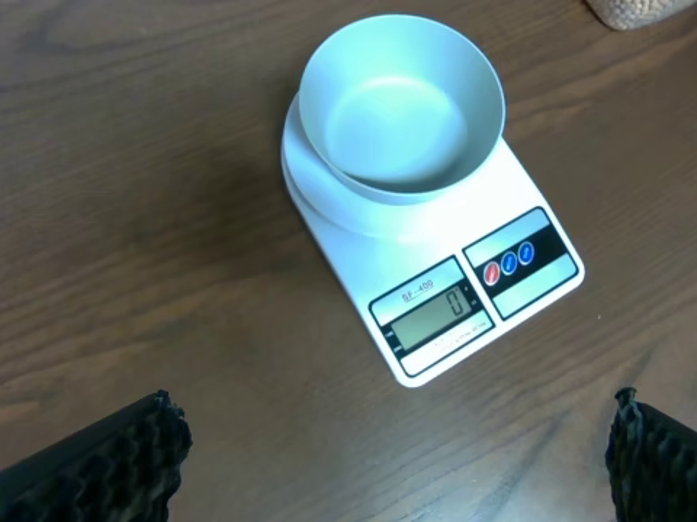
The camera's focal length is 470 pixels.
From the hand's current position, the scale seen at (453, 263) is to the right.
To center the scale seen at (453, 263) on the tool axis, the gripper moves 3.5 centimetres to the right and 6.8 centimetres down.
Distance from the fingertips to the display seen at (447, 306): 21.7 centimetres.
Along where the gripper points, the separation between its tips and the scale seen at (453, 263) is 21.2 centimetres.
